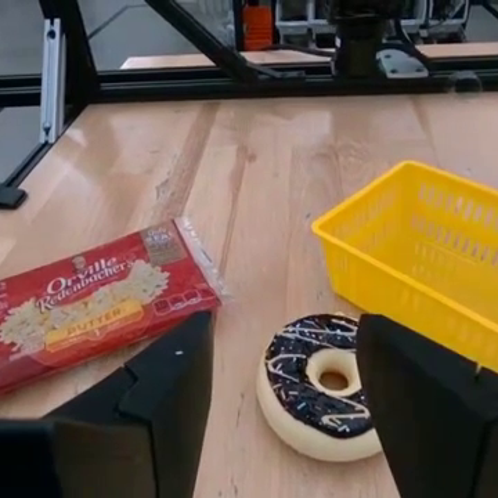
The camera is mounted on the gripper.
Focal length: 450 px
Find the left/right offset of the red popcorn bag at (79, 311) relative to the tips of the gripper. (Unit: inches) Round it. left: 5 inches
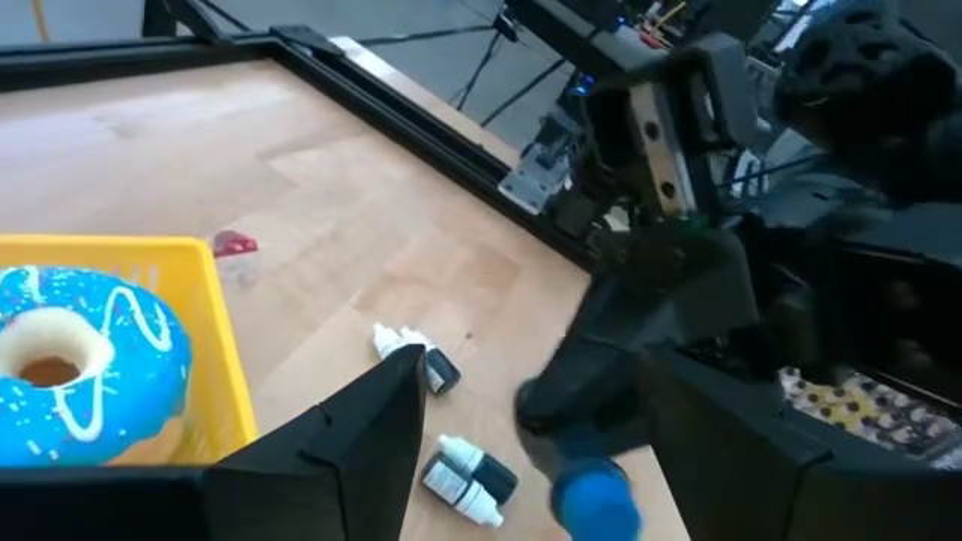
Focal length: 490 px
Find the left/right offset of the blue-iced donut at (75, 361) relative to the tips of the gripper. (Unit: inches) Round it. left: 6 inches
